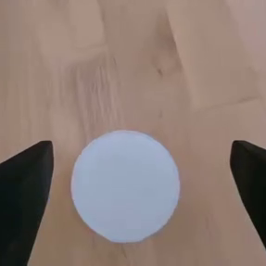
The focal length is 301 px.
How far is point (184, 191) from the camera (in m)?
0.184
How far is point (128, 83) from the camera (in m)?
0.202
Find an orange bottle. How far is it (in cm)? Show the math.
Location: (125, 184)
Endpoints: (98, 138), (153, 234)
Size in the image = sqrt((153 - 98)**2 + (234 - 138)**2) = 111 px
Real size ~ 4.3 cm
Distance from the camera = focal length * real size / size in the image = 301 * 4.3 / 111 = 11.7 cm
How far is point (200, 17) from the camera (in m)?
0.217
